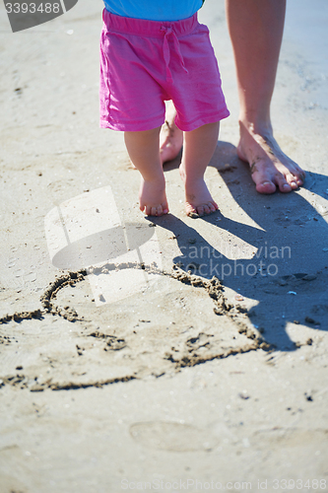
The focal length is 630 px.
width of the pink shorts at pixel column 158, row 74: 10 inches
